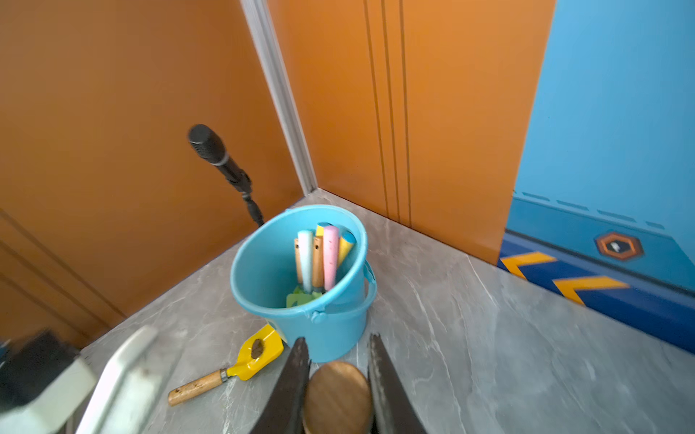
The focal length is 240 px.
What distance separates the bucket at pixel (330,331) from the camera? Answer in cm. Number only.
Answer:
34.4
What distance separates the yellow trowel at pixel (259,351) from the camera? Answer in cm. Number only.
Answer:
43.6
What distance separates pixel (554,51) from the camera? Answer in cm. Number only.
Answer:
29.1
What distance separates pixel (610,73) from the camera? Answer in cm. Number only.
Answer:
26.8
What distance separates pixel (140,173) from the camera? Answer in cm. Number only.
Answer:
57.2
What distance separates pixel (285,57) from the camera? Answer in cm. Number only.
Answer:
66.4
